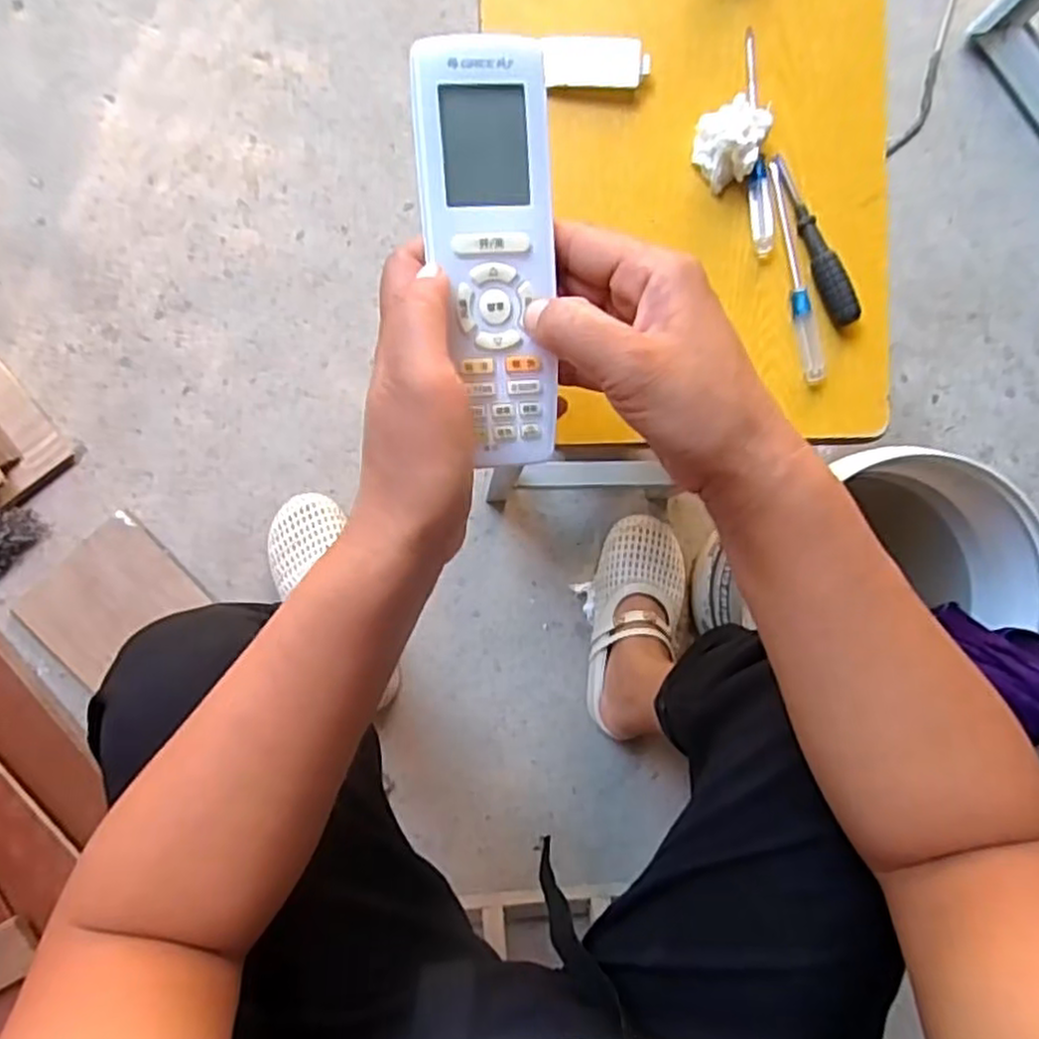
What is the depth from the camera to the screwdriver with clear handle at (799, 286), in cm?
40.5
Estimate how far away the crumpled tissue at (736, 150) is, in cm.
39.0
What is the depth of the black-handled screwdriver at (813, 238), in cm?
40.3
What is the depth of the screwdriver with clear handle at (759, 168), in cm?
40.1
